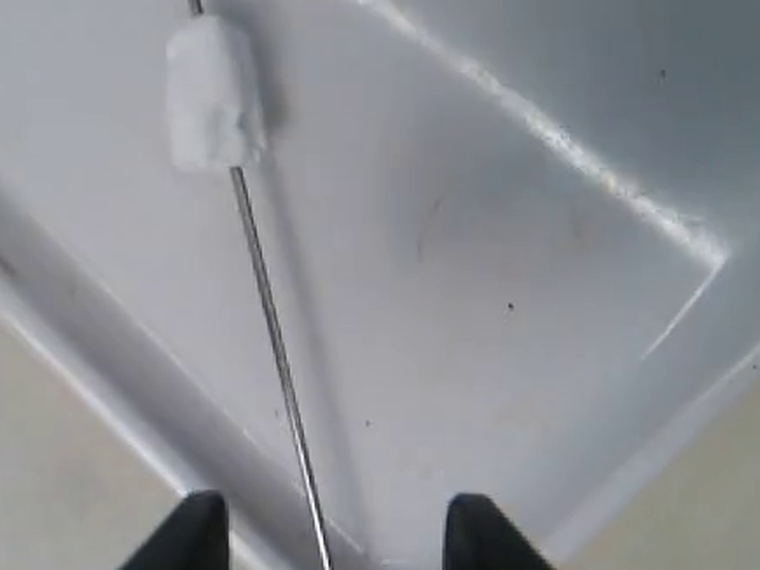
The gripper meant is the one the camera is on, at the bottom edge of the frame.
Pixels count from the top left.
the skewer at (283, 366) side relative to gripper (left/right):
left
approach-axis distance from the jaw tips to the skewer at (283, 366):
7 cm
